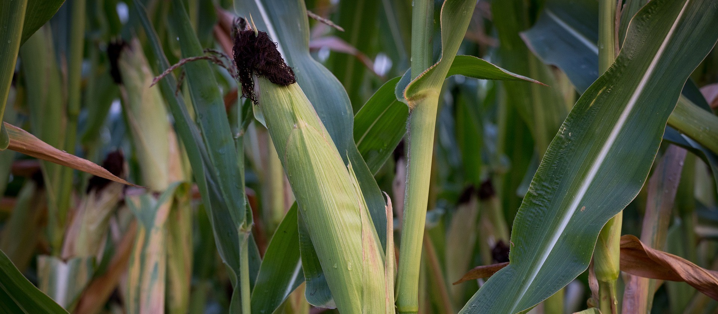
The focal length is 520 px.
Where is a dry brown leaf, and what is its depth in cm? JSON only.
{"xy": [54, 154], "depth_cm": 49.1}
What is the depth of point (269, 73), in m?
0.422
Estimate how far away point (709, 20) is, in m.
0.468
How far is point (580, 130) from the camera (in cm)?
46.7
